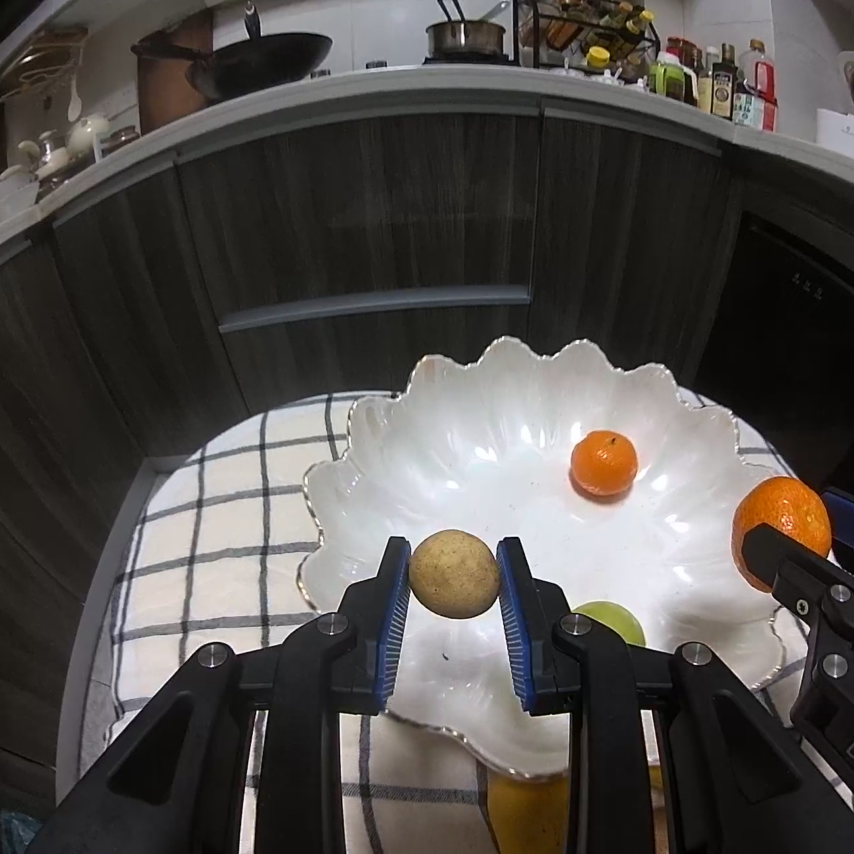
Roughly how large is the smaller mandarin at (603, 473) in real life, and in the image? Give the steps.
Physical size ≈ 4.6 cm
Edges: (602, 498), (606, 430)
Size in the image = √((606 − 602)² + (498 − 430)²) = 68 px
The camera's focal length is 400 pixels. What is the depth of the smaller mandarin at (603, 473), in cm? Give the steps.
Distance = focal length × physical size ÷ size in the image = 400 × 4.6 ÷ 68 = 27.1 cm
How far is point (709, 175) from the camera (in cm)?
50.1
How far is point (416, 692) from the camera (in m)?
0.155
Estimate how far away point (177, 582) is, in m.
0.229
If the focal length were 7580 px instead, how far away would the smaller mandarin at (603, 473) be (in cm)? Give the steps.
Distance = focal length × physical size ÷ size in the image = 7580 × 4.6 ÷ 68 = 512.8 cm
